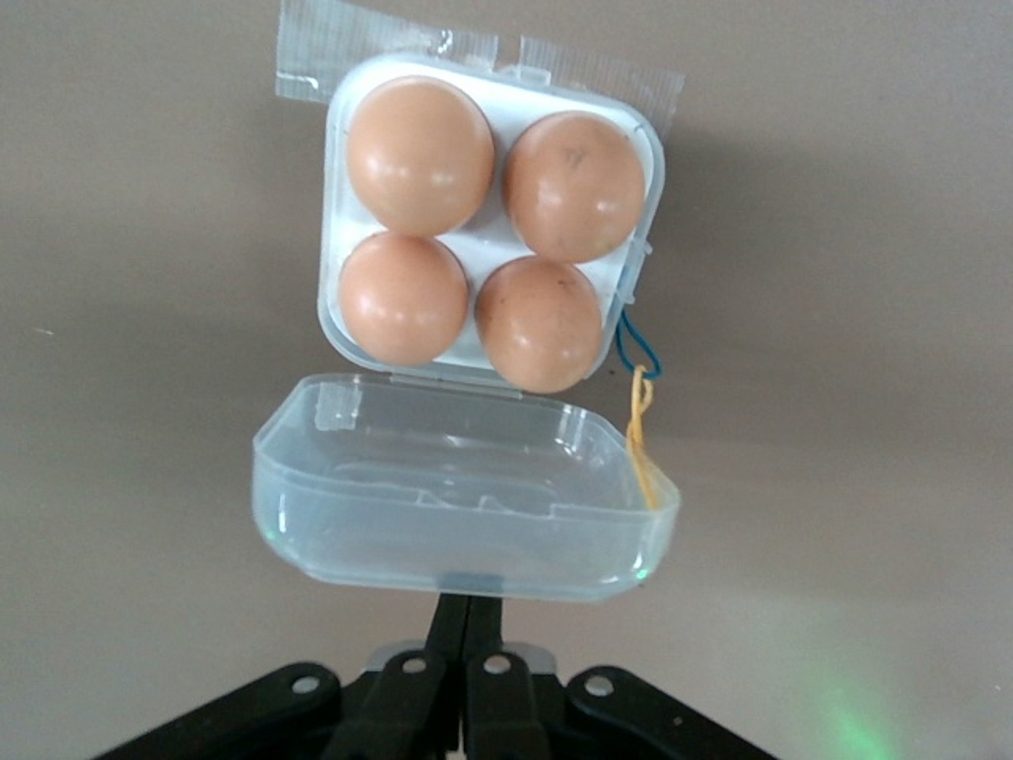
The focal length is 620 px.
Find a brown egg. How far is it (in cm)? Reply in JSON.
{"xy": [420, 154], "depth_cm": 15.8}
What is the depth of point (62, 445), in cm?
26.3
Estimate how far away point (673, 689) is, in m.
0.429
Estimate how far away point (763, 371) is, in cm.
27.4
